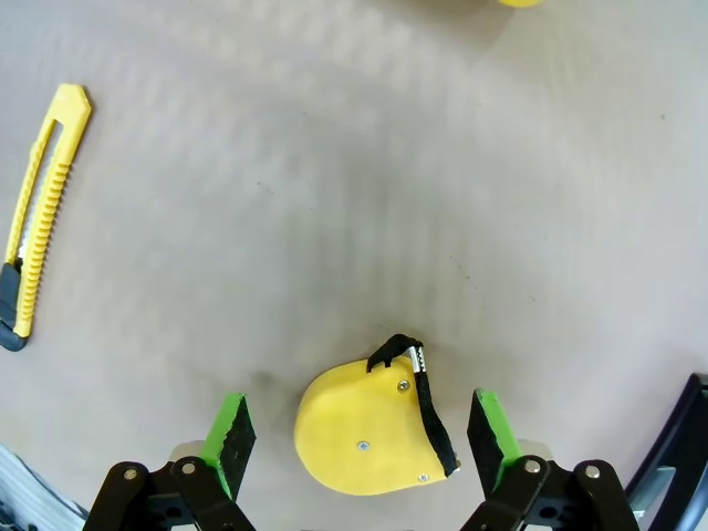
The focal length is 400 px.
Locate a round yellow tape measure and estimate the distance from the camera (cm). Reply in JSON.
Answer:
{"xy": [371, 433], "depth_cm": 14.4}

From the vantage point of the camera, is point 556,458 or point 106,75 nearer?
point 106,75

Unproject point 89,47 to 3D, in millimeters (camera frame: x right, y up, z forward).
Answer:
(-115, 100, 127)

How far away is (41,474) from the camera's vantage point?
19.4cm

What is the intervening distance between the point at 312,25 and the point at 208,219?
0.083 meters

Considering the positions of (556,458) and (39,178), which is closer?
(39,178)

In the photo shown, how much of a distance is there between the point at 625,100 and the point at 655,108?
0.018 meters

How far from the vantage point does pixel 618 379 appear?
0.526 ft

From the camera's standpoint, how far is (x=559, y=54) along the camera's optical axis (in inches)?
4.89

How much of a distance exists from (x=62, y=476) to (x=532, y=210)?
1.016 ft

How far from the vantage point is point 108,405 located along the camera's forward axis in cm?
17.2

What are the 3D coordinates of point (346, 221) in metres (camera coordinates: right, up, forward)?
(-0.002, 0.020, 0.145)

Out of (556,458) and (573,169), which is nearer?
(573,169)

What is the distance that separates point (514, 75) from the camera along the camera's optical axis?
128 millimetres

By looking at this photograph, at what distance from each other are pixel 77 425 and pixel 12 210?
0.122m

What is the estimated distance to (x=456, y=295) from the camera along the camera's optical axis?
151 millimetres

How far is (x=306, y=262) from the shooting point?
149 millimetres

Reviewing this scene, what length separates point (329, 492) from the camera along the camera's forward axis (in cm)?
18.0
